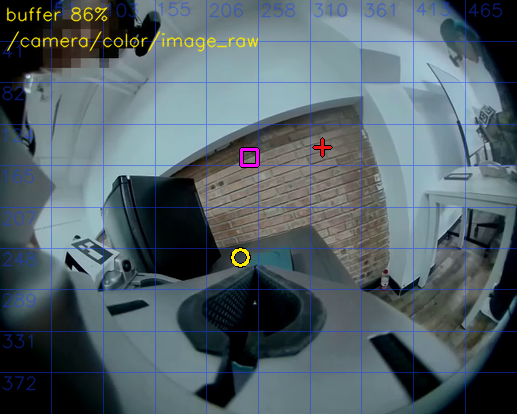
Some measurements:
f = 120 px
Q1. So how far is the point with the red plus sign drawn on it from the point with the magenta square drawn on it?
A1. 470 millimetres

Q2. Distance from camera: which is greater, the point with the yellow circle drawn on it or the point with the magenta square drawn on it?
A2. The point with the magenta square drawn on it

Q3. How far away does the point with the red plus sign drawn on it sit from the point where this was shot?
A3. 664 millimetres

